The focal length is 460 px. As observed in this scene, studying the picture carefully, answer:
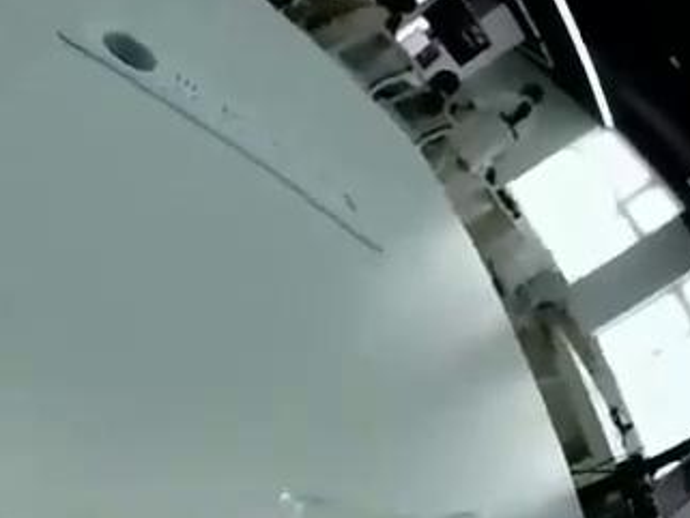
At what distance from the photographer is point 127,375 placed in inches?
4.96

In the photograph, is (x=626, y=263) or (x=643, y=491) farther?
(x=626, y=263)

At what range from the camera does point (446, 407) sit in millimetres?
311

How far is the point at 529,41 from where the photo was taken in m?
5.682

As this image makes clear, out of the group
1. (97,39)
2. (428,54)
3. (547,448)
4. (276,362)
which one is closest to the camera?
(276,362)

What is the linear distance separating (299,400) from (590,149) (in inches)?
232.34

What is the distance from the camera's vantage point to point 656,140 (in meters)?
4.090

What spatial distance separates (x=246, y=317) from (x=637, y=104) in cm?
531.4

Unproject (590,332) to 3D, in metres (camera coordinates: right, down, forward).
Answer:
(2.613, 0.694, 4.291)

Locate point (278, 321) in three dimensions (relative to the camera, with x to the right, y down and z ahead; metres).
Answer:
(-0.031, 0.029, 0.208)

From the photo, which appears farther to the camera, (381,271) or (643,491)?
(643,491)

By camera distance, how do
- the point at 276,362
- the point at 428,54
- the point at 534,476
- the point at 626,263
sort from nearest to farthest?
the point at 276,362 < the point at 534,476 < the point at 428,54 < the point at 626,263

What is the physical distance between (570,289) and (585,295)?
190 millimetres

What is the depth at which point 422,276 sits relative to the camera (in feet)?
1.471

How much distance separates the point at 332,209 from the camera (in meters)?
0.347

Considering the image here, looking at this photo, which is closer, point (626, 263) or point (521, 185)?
point (626, 263)

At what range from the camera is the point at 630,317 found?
4.105m

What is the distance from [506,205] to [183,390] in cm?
515.4

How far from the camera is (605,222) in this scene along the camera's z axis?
4.612 metres

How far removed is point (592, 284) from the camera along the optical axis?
4456 millimetres

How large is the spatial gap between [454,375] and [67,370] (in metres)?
0.317

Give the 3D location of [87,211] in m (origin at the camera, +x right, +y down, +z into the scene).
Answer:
(-0.095, -0.020, 0.149)

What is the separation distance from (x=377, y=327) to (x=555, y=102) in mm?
6283
